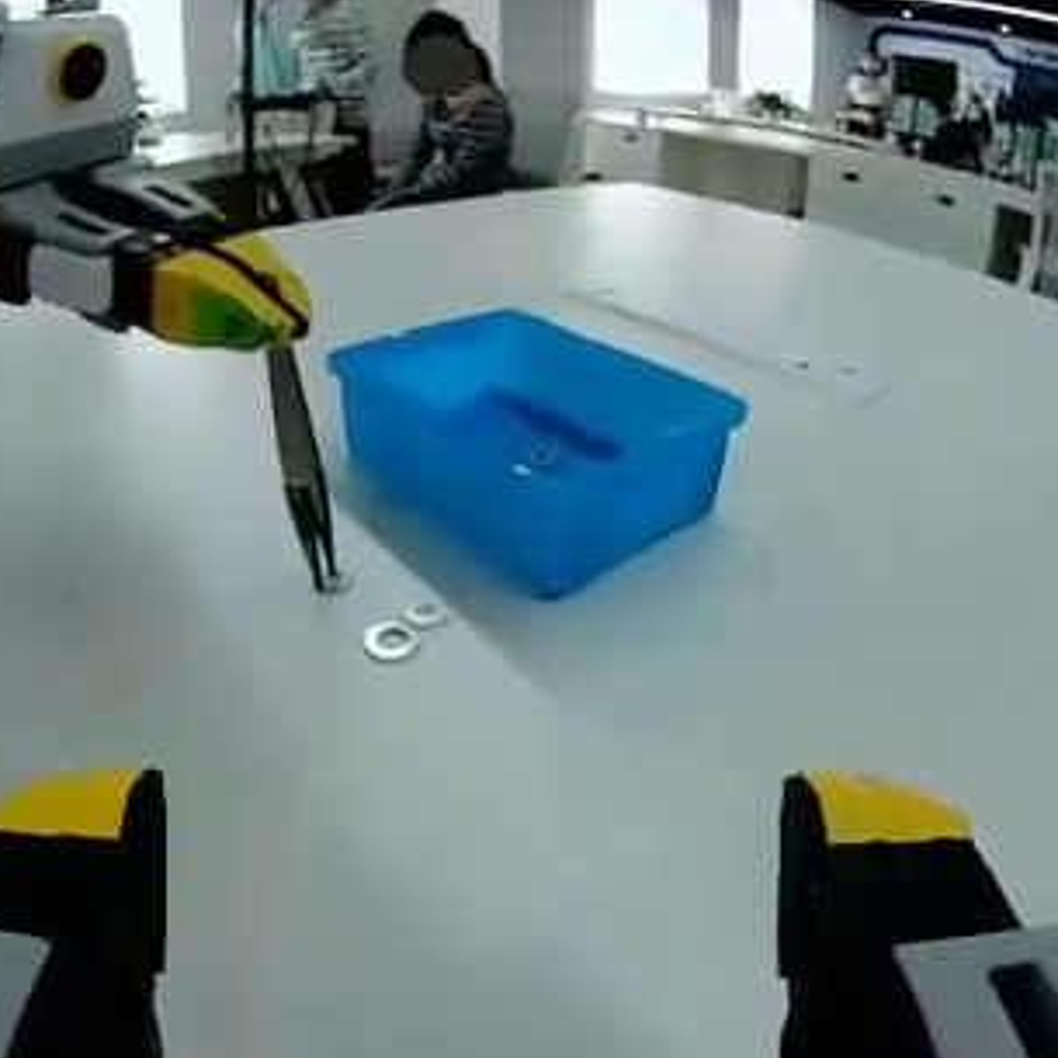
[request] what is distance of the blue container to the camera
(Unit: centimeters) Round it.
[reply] 38 cm
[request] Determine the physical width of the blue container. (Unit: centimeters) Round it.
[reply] 18 cm
